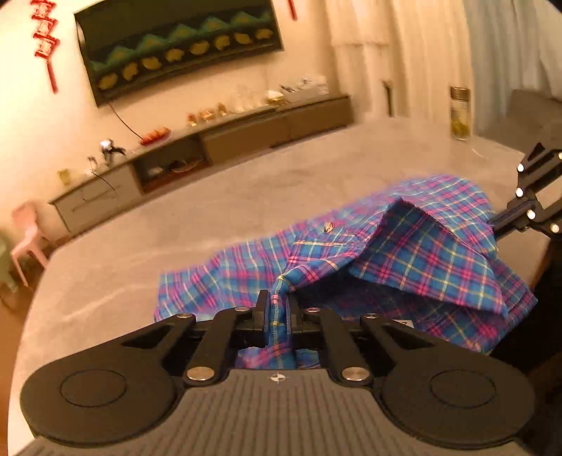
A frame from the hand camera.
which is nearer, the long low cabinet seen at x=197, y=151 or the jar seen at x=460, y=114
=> jar
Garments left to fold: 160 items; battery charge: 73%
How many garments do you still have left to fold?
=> I have 160 garments left to fold.
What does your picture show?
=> It shows a black gripper holding a blue and red plaid garment in a room with a wall-mounted screen and a long low cabinet.
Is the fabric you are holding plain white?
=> No, it has a blue and red plaid pattern.
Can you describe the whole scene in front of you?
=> I see a blue and red plaid garment being held up by the black gripper at the bottom, above a broad pale surface, with another black robotic hand at the right edge. Behind it are a long low cabinet with small items on top, a screen on the wall and pale curtains. A small pink chair stands off to the left, and red decorations hang on the wall.
